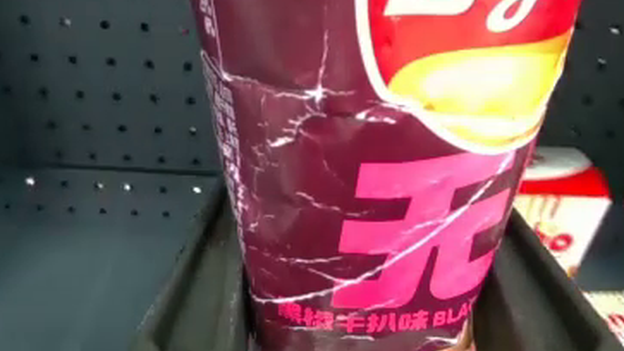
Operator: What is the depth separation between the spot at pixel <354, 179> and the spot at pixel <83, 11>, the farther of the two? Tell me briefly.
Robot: 10.8 in behind.
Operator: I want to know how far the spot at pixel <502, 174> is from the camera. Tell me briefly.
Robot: Close to 2.9 in.
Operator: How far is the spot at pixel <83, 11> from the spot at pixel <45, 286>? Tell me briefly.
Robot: Best guess: 7.5 in.
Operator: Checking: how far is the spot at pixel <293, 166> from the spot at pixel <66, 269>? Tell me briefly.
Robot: Around 15.4 in, point to point.
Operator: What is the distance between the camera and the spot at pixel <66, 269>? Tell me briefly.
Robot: I'd estimate 16.2 in.
